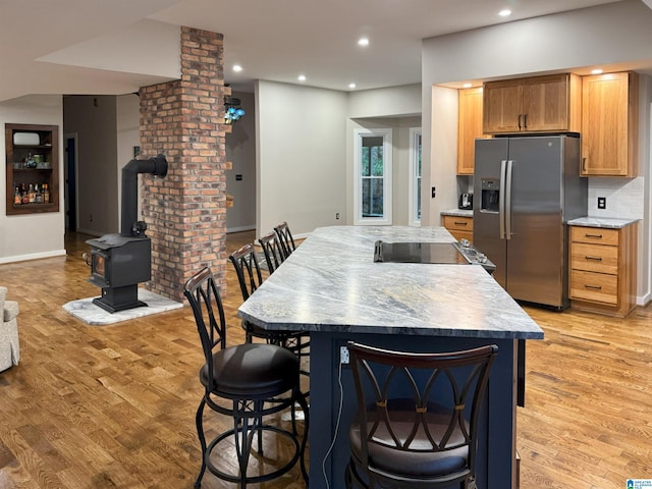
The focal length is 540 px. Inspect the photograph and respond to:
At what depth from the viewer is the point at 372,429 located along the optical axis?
165cm

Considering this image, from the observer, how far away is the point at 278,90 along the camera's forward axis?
9.14 metres

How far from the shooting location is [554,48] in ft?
16.4

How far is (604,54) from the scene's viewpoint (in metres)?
4.71

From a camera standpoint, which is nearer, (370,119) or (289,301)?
(289,301)

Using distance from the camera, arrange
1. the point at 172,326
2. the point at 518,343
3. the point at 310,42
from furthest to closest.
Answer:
the point at 310,42 > the point at 172,326 > the point at 518,343

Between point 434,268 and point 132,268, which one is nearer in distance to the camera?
point 434,268

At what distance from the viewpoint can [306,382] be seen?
3.58 m

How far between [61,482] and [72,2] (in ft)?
7.09

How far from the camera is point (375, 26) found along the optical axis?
5.62m

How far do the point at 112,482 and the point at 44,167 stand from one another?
7.17 meters

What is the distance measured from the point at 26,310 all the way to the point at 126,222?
1424 mm

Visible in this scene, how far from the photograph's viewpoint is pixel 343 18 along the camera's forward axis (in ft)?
17.4

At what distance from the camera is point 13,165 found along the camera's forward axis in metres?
8.12

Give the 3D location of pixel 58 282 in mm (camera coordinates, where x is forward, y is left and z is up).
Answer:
(6723, 3336, -477)

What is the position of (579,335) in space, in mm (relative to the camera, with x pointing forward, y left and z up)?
(4582, -2152, -775)

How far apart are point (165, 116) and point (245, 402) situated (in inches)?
160

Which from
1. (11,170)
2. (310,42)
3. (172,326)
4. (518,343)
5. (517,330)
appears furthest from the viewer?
(11,170)

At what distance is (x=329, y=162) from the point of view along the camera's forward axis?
10.3 meters

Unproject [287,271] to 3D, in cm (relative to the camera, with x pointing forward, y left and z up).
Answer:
(285, 20, -14)

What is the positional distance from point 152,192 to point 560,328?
14.3 ft

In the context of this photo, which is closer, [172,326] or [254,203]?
[172,326]

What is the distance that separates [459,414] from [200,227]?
440cm
